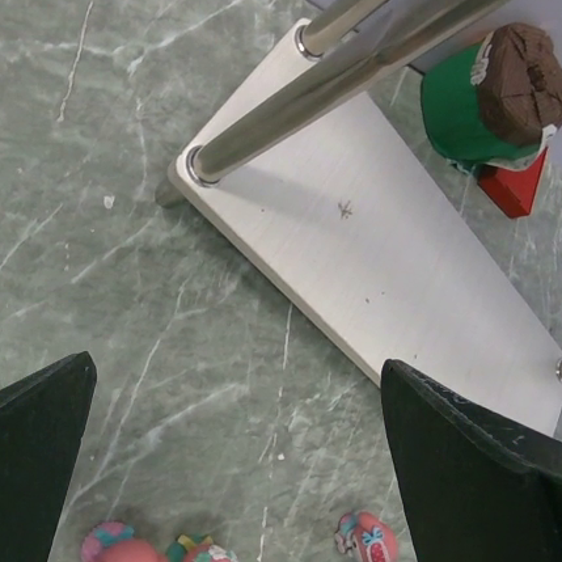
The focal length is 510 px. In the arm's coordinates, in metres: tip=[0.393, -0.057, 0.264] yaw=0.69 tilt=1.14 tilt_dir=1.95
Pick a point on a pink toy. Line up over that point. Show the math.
Pink toy: at (366, 539)
Spot straight below the gripper: (49, 379)
Offset right in the picture: about 0.257 m
Offset up in the picture: about -0.130 m
Picture right, in the arm's axes = (cos(yaw), sin(yaw)) = (cos(0.69), sin(0.69)) = (0.771, 0.637)
Picture up, in the arm's axes = (-sin(yaw), cos(yaw)) = (-0.637, 0.771)
Move = offset right * picture right + offset up * picture up = 0.257 * (0.771, 0.637) + (-0.130) * (-0.637, 0.771) = (0.281, 0.063) m
Target = tip + move = (0.393, -0.057) + (0.281, 0.063) = (0.674, 0.006) m
Distance to move = sqrt(0.281^2 + 0.063^2) = 0.288 m
Lined up before moving (within 0.02 m)? 0.288 >= 0.02, so no
